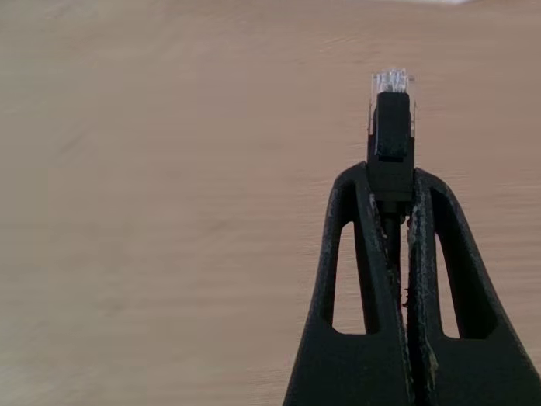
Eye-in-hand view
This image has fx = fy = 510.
Operator: Need depth of the spot at (287,297) from the camera. I need it in meters. Return JSON.
Robot: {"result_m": 0.238}
Operator: Tell me how far into the scene the spot at (507,237) sits, measured from the camera. I need it in meters. Return JSON.
Robot: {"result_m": 0.237}
Operator: What is the depth value of the spot at (299,310), in meters? Return JSON.
Robot: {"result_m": 0.237}
Operator: Judging from the image, how far is the spot at (507,237) from the spot at (299,310), in meters? Return JSON.
Robot: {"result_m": 0.109}
Operator: Camera-to-spot at (245,286) range, in meters? Return JSON.
Robot: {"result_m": 0.240}
